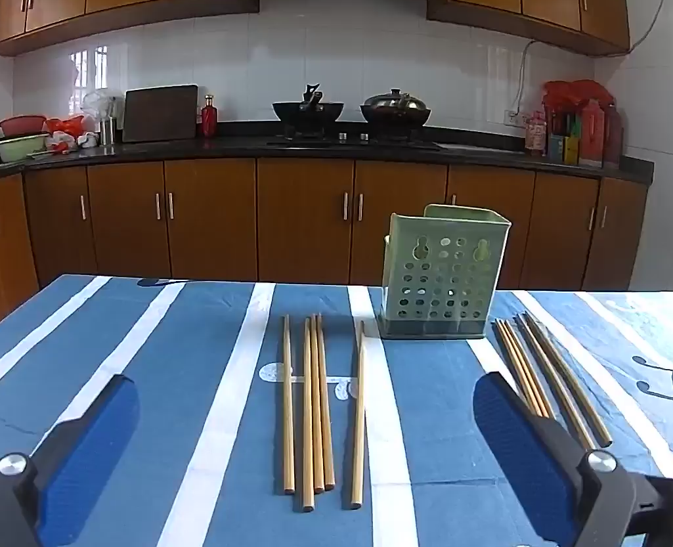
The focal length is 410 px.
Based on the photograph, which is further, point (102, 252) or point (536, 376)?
point (102, 252)

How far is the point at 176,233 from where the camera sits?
152.2cm

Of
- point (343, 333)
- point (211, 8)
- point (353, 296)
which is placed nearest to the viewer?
point (343, 333)

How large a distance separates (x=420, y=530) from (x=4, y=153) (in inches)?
93.71

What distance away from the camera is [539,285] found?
169.7 centimetres

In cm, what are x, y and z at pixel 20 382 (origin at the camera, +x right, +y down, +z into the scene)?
(-30.4, 10.9, 29.3)

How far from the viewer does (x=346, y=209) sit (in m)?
1.53

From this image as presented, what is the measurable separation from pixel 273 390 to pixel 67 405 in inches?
7.41

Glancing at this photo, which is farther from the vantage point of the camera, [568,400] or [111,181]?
[111,181]

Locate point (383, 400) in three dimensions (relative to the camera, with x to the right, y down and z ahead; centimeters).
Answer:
(4.2, 11.1, 33.9)

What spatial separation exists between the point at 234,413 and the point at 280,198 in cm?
126.1

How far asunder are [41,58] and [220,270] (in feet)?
5.86

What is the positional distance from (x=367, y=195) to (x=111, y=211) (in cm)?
104.4

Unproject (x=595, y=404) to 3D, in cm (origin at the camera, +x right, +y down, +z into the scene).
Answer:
(25.5, 12.7, 32.2)

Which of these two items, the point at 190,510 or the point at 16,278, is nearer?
the point at 190,510

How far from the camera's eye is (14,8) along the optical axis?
1.23m

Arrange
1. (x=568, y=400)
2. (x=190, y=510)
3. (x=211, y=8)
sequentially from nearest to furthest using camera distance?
(x=190, y=510) < (x=568, y=400) < (x=211, y=8)

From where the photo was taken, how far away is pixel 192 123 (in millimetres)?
1816

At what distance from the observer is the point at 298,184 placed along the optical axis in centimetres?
148.4

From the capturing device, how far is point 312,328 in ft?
1.47

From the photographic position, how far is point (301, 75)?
183.2 cm

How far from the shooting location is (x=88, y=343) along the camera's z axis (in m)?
0.38

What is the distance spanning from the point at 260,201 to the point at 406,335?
3.838 ft
